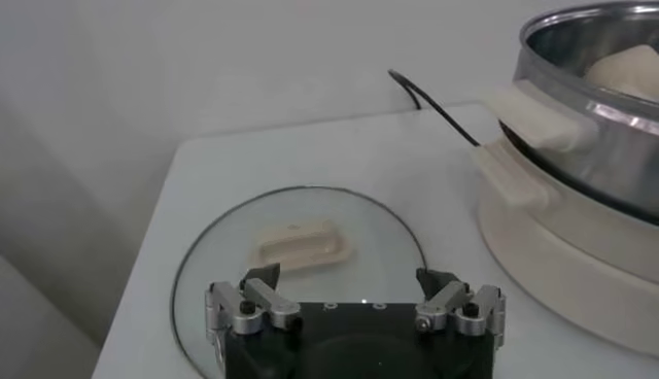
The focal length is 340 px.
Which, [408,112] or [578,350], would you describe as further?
[408,112]

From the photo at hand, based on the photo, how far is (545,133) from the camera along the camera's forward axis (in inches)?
9.08

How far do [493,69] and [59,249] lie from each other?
3.014ft

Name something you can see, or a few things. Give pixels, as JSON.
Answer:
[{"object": "glass lid", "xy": [299, 242]}]

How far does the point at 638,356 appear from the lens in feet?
0.925

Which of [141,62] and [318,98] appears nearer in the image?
[141,62]

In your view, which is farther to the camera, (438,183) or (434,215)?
(438,183)

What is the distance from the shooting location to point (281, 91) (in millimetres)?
581

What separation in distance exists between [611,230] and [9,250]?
923 mm

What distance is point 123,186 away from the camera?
0.627 m

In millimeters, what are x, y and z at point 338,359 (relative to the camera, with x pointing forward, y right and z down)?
(126, 3, 61)

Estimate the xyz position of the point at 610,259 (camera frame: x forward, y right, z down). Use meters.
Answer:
(0.252, 0.210, 0.048)

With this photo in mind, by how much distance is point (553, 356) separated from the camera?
0.936ft

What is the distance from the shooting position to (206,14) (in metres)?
0.490

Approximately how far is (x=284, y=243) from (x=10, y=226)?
2.012 feet

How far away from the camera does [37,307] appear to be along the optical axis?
557mm

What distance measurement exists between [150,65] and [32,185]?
1.037ft

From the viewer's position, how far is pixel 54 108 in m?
0.524
